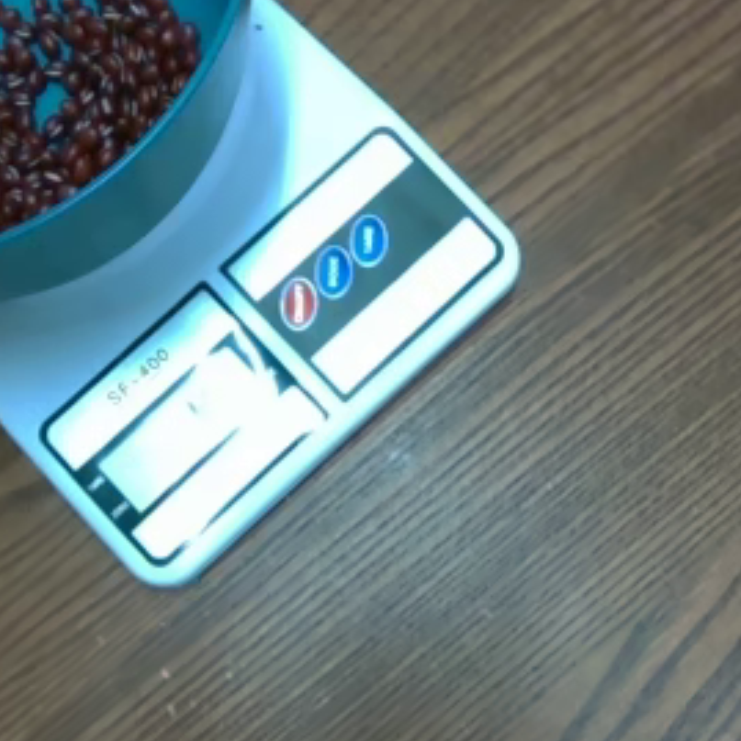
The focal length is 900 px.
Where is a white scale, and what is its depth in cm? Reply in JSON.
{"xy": [180, 378], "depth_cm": 26.5}
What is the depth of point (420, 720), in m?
0.261
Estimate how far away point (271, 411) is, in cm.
26.5
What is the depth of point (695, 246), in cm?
28.0
